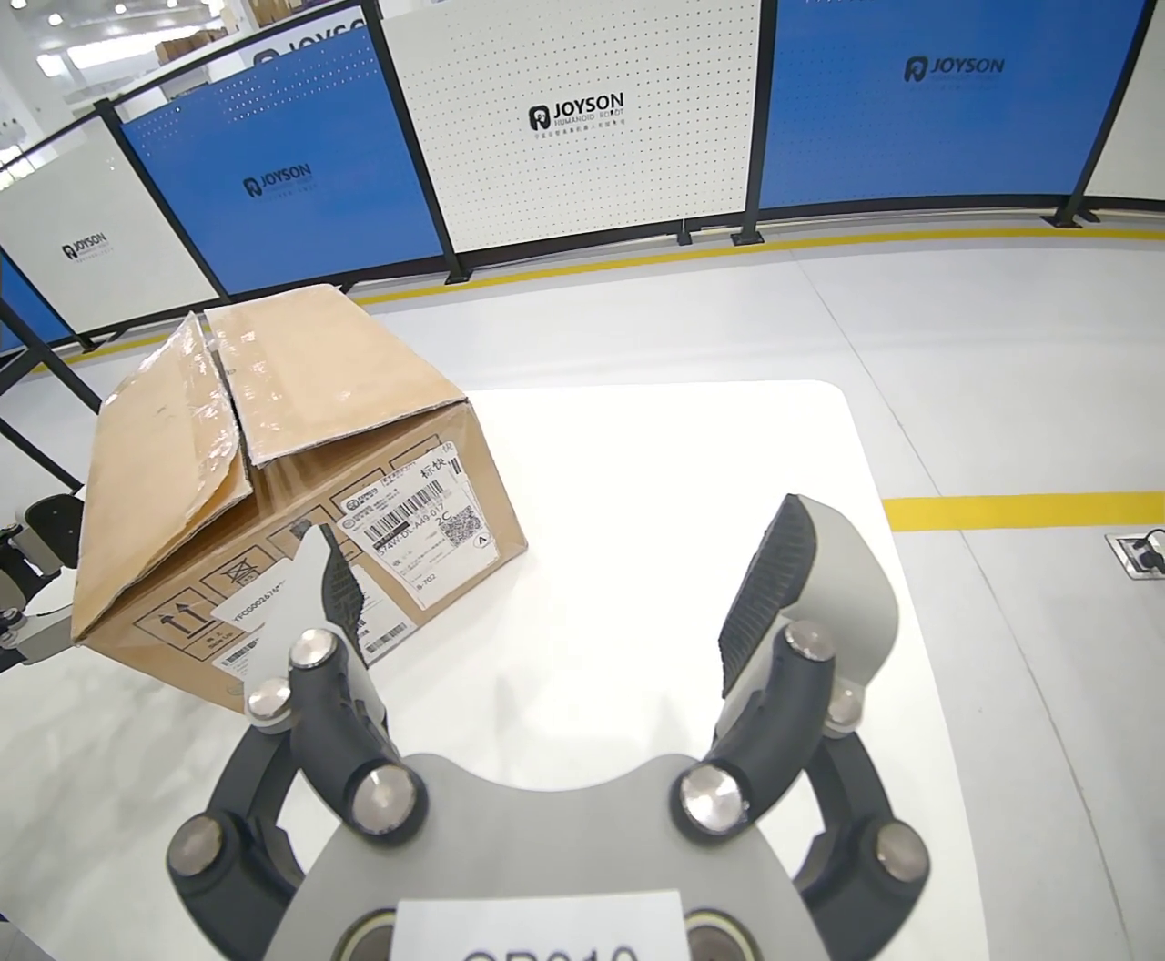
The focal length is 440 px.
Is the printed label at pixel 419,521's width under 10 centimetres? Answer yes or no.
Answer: yes
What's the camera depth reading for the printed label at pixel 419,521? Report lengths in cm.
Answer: about 29.3 centimetres
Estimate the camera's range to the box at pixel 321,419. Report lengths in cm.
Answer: about 25.6 centimetres
